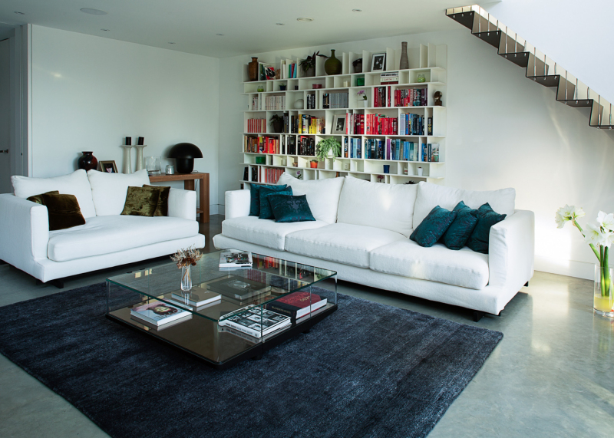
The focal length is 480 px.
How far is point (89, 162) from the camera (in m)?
6.199
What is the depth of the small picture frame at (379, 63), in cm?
594.1
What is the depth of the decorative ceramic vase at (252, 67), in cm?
719.1
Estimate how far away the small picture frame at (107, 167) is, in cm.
655.9
